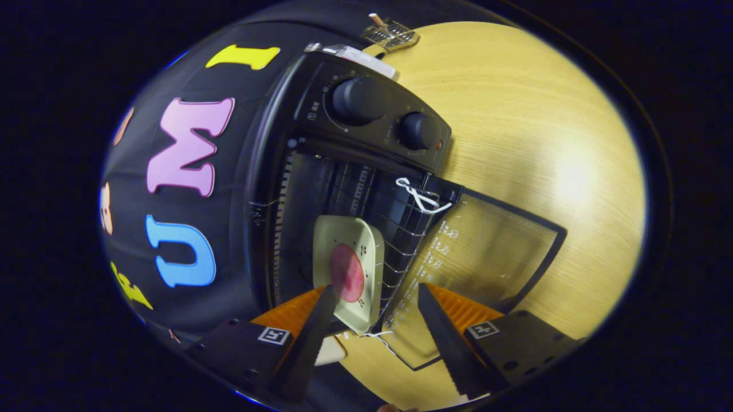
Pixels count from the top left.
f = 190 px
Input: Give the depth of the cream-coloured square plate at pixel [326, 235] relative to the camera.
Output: About 241 mm
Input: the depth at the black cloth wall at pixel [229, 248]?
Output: About 518 mm
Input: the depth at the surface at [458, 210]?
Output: About 195 mm
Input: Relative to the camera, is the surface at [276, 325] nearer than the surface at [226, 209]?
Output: Yes
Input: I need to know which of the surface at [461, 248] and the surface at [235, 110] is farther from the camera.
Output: The surface at [235, 110]
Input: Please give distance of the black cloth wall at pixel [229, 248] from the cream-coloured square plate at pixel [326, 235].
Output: About 540 mm
